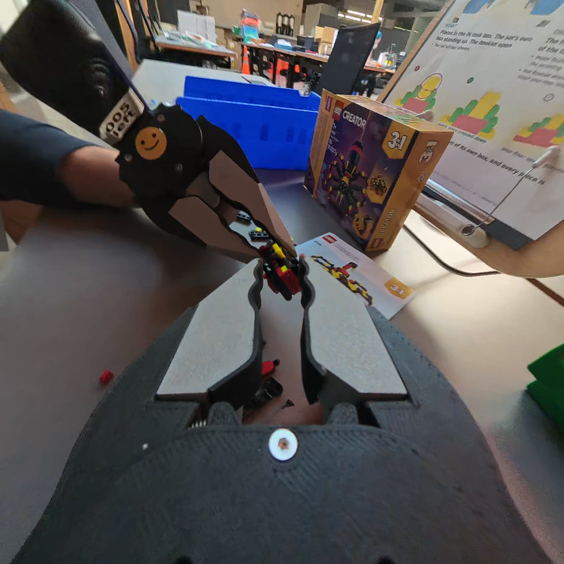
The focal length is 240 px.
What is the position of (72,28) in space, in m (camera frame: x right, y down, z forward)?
(-0.096, -0.116, 0.108)

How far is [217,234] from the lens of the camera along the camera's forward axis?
18.7 centimetres

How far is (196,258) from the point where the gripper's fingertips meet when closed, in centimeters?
14.6

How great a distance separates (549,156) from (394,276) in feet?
0.544

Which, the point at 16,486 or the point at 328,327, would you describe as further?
the point at 16,486

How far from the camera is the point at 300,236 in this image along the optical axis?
0.319m

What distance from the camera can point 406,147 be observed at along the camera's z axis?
0.227m

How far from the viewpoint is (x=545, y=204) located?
0.212 metres

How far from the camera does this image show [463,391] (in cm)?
19.3

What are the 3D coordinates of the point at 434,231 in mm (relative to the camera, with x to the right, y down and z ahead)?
(236, -79, 367)

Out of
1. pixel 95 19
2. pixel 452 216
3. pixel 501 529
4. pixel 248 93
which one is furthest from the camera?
pixel 95 19

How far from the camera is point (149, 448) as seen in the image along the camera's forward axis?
0.052 metres

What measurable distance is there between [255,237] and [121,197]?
0.161m

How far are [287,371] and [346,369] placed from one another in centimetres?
12.6

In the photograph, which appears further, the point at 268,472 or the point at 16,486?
the point at 16,486

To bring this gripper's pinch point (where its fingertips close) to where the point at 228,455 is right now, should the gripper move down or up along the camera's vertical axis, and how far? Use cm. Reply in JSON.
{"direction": "down", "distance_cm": 4.9}

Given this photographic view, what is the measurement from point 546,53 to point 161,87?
1096mm

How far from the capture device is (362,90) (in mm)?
4278

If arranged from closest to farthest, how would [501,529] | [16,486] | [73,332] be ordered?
1. [501,529]
2. [16,486]
3. [73,332]

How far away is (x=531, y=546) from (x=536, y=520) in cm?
17.6

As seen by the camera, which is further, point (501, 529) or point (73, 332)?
point (73, 332)

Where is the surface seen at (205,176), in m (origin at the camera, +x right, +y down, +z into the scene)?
(-0.067, -0.092, 0.206)

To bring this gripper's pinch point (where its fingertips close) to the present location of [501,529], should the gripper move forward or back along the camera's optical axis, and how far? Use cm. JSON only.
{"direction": "back", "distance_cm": 11.1}

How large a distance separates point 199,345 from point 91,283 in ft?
0.693

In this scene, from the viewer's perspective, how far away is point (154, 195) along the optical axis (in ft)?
0.615

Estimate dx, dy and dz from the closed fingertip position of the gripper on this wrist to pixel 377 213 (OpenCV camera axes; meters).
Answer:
(0.112, -0.066, 0.124)

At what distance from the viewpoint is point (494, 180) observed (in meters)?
0.242
